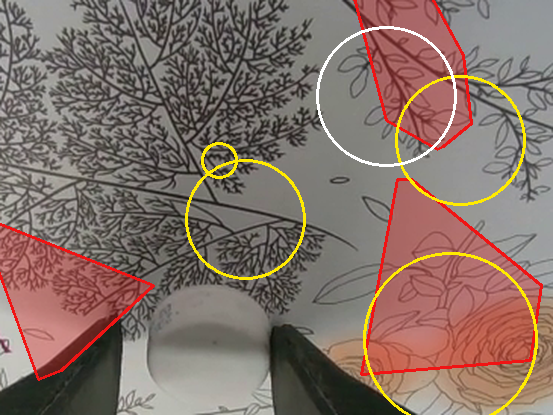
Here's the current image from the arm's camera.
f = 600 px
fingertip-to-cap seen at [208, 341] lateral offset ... 0.003m to the right
